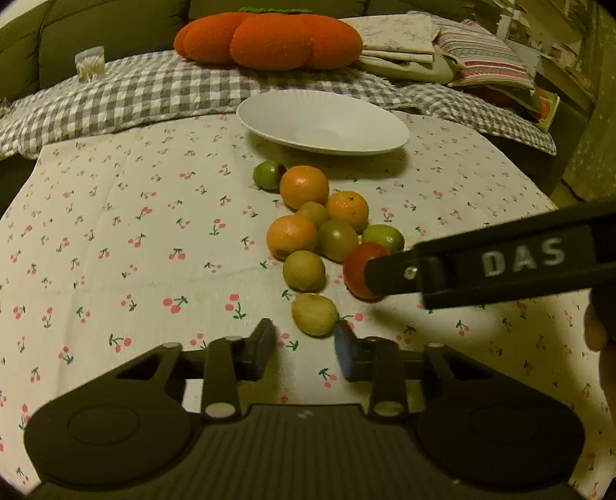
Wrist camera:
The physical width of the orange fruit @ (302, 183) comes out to 4.0 cm.
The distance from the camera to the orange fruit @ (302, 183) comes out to 22.5 cm.
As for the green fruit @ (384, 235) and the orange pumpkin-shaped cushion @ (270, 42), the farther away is the orange pumpkin-shaped cushion.
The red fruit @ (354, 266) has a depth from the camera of 17.9 cm.
